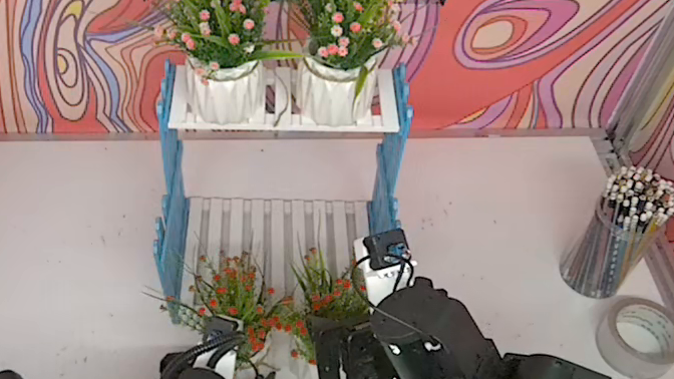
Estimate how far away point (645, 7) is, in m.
1.09
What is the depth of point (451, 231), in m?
1.12
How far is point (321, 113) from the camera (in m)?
0.84
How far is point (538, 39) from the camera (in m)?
1.13
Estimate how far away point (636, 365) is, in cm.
93.8
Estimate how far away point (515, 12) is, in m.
1.10
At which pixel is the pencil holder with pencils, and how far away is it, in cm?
(635, 206), 90.2 cm
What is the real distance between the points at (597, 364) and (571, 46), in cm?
49.1
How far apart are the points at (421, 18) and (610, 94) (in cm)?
37.0
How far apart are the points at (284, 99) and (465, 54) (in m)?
0.42
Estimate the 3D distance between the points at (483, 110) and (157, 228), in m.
0.64
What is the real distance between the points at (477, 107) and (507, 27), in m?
0.16
